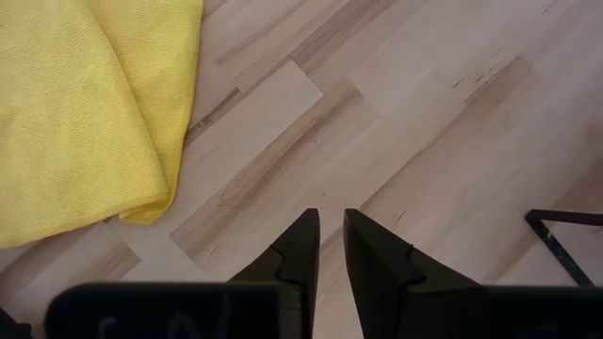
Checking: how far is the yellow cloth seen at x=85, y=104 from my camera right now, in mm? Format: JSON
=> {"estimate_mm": 232}
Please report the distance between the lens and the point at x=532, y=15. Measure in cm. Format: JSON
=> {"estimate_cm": 28.4}
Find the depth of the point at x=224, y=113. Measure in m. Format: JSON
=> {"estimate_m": 0.258}
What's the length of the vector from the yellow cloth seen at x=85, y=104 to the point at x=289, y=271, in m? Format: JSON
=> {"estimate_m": 0.247}
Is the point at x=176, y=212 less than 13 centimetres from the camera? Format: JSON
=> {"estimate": false}
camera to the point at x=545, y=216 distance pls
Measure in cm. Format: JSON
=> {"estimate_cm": 26.5}
